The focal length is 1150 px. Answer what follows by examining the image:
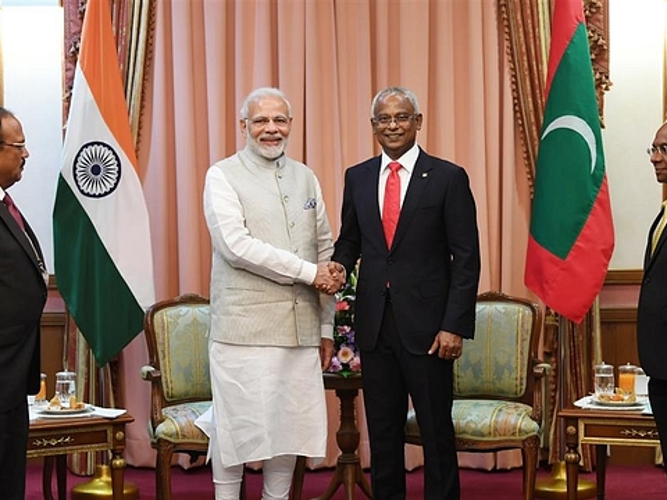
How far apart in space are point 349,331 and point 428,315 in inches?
28.6

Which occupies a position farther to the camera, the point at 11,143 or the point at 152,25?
the point at 152,25

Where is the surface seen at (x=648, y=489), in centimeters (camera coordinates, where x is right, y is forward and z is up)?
(158, 581, -120)

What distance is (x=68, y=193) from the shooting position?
5.73 meters

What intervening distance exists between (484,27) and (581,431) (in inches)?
95.8

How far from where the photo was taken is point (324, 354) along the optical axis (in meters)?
4.71

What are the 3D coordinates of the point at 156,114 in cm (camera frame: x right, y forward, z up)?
(-97, 628, 74)

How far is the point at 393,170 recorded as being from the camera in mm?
4703

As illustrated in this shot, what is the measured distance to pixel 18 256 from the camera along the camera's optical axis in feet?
12.3

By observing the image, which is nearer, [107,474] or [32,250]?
[32,250]

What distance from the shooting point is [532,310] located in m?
5.47

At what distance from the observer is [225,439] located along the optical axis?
4.45 metres

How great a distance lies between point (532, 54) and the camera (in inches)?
245

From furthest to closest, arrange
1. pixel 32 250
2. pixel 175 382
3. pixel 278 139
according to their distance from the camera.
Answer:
pixel 175 382, pixel 278 139, pixel 32 250

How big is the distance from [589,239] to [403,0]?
1.69 metres

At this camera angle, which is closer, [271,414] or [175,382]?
[271,414]

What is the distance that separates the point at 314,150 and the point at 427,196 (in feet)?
5.72

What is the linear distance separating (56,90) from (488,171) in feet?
8.08

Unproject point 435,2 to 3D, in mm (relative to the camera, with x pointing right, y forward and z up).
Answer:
(560, 6320, 1359)

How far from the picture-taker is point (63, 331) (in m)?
6.45

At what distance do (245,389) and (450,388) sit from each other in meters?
0.84

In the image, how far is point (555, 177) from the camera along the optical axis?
575 cm

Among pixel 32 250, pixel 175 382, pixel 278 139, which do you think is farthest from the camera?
pixel 175 382
